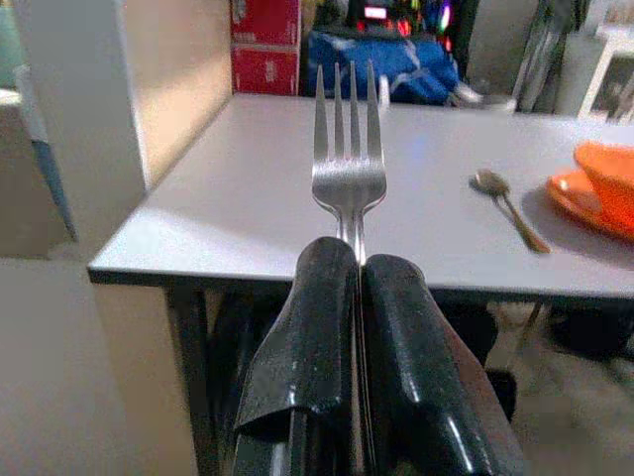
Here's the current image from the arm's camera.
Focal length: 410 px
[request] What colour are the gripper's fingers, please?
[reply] Black
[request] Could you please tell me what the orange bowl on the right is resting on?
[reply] An orange plate or saucer
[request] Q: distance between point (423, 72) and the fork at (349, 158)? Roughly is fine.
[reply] 87 centimeters
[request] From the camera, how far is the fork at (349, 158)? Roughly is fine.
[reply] 13 centimeters
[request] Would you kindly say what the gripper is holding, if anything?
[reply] A metal fork
